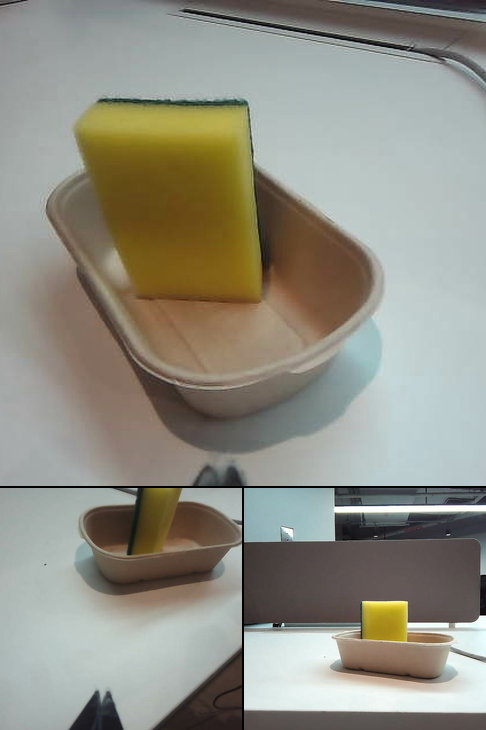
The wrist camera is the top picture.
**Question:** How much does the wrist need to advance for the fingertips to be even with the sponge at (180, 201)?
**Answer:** 15.3 cm

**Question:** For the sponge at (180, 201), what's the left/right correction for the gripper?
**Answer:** 3.2 cm to the left

